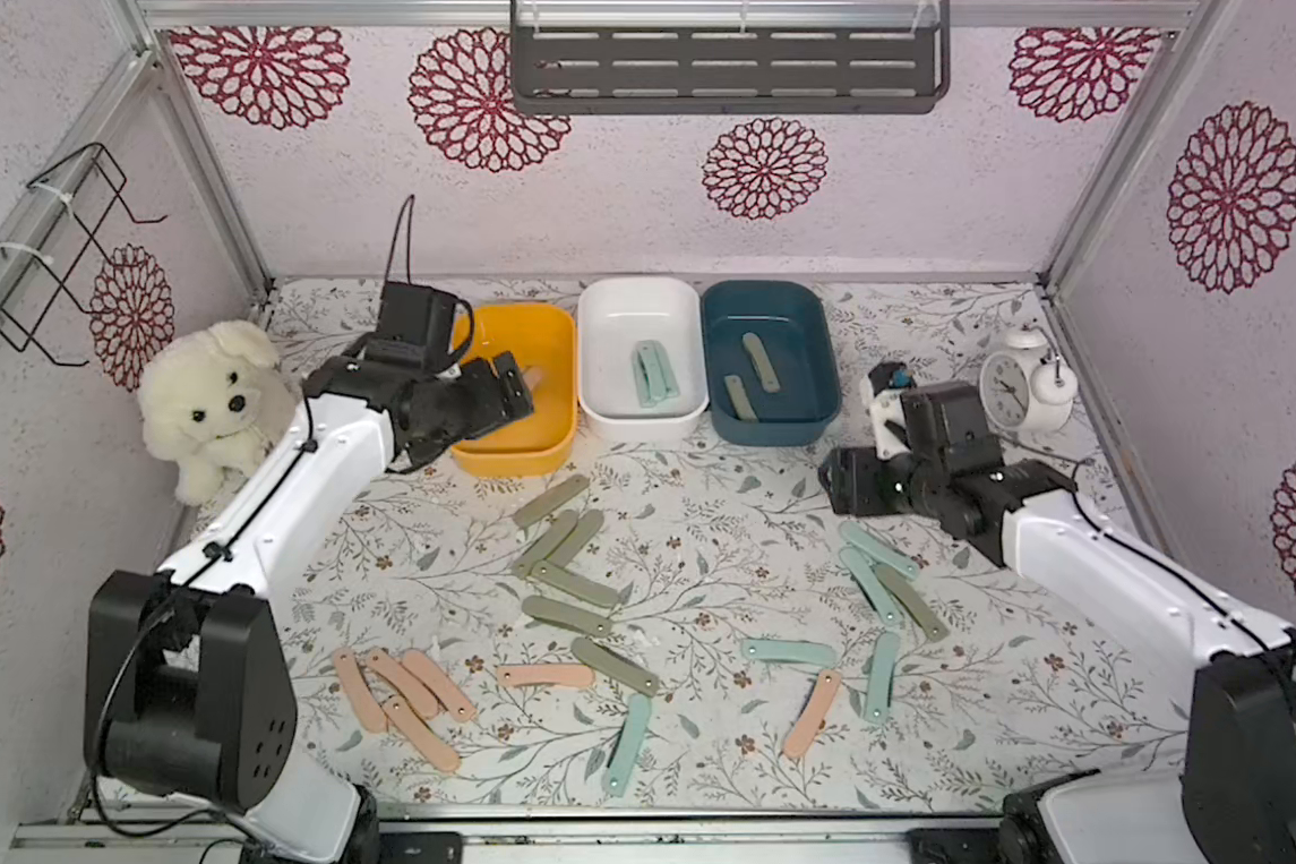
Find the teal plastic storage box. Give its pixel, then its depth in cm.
(796, 325), 115.6 cm
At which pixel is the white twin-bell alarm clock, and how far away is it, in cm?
(1023, 387), 98.5 cm
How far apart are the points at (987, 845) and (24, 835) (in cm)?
89.3
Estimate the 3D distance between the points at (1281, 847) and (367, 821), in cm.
61.0
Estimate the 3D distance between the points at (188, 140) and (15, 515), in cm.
50.0
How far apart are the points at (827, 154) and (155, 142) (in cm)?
85.7
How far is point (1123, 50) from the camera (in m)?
1.008
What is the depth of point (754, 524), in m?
0.985
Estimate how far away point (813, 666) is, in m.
0.888
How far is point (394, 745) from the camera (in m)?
0.833
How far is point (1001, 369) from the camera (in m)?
1.049
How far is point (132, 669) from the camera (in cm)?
44.0
